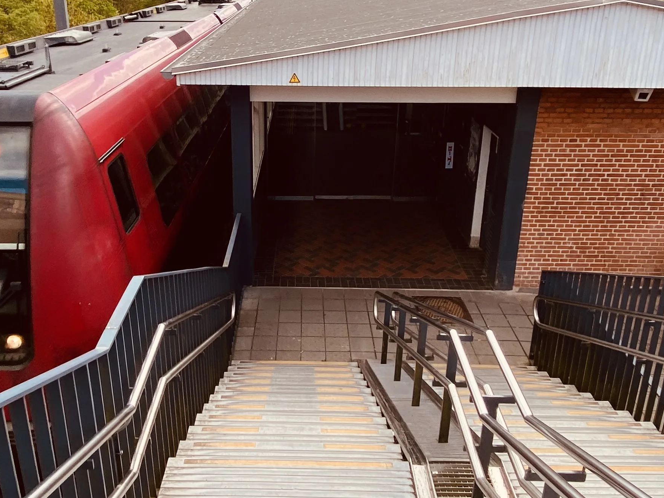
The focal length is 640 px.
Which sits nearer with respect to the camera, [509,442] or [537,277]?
[509,442]

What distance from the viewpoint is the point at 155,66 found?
6772 mm

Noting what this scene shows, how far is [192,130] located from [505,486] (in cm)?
644

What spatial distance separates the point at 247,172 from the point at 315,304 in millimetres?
1923

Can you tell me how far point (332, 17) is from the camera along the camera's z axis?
909 cm

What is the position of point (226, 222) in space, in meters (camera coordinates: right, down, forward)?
(-1.81, -0.50, 10.72)

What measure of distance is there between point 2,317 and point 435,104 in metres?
7.94

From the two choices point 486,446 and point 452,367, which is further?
point 452,367

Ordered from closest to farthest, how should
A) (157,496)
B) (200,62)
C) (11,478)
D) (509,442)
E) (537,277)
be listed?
(11,478) → (509,442) → (157,496) → (200,62) → (537,277)

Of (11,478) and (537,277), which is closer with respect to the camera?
(11,478)

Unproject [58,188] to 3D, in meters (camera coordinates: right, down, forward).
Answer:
(-1.83, -0.42, 4.12)

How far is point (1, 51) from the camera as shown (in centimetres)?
536

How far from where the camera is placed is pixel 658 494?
13.5ft

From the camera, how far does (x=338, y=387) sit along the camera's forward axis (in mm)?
6063

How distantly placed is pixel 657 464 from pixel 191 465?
10.0 ft

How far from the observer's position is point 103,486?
9.59 feet

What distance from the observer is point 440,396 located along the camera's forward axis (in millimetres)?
5157

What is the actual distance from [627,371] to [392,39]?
12.2 ft

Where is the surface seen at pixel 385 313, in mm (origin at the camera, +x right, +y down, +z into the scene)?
(516, 612, 6713)

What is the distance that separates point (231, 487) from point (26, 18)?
21.7 metres

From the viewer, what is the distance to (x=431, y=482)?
383cm

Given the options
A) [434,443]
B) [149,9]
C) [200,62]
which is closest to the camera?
[434,443]

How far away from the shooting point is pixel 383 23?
7447 mm
